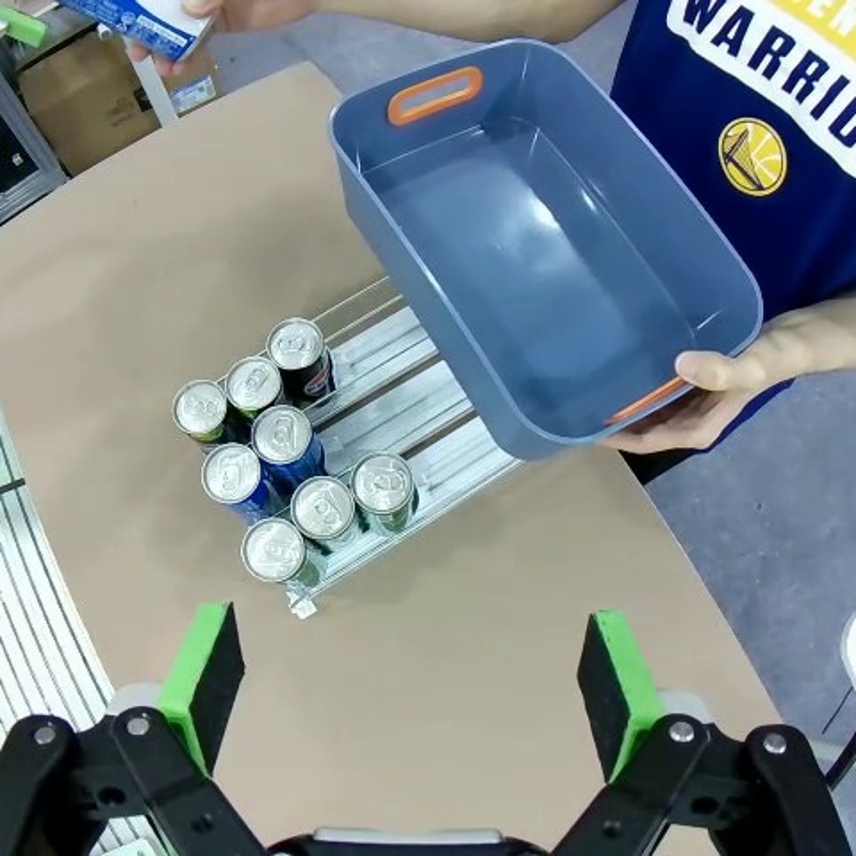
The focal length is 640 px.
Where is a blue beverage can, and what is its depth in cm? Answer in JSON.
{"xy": [286, 441], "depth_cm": 53.2}
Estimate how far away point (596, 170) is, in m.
0.447
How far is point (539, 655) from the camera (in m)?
0.611
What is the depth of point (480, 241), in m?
0.464
